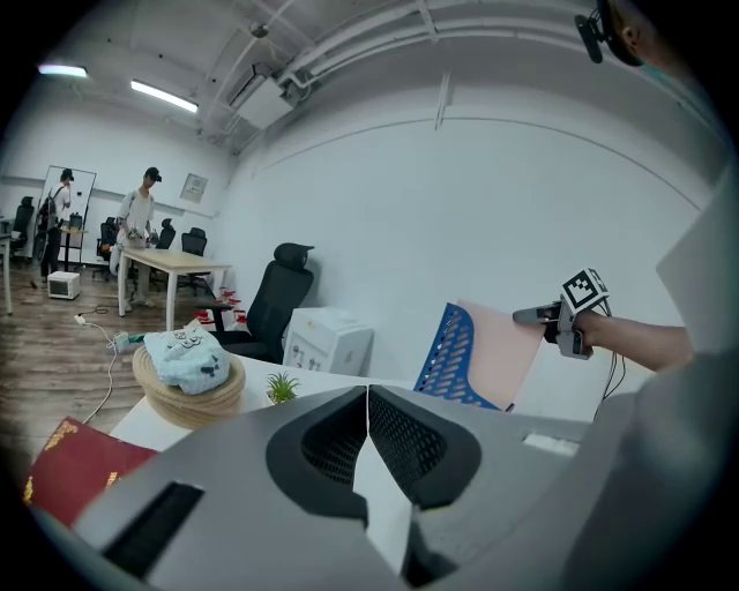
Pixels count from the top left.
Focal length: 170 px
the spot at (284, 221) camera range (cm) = 140
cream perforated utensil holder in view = No
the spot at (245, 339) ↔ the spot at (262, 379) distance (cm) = 90
